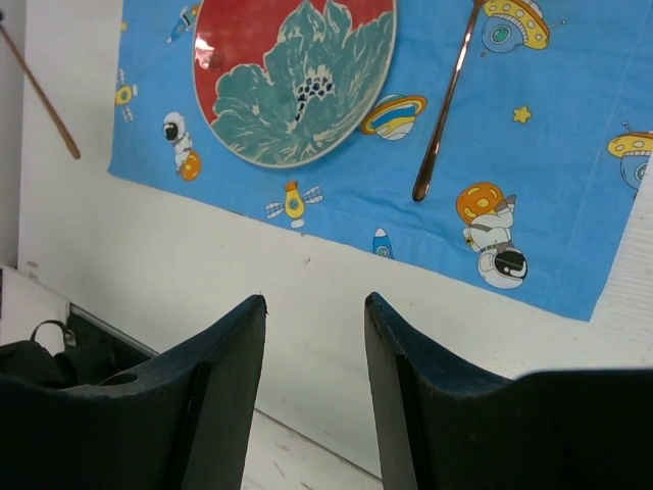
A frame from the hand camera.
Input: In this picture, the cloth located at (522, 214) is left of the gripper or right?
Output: right
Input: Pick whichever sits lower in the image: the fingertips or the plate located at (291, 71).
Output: The fingertips
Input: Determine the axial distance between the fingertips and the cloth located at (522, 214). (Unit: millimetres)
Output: 129
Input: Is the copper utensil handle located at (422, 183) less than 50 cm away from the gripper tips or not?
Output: Yep
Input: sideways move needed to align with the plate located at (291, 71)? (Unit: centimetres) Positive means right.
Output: -2.8
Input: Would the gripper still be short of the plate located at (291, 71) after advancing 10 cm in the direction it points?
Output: Yep
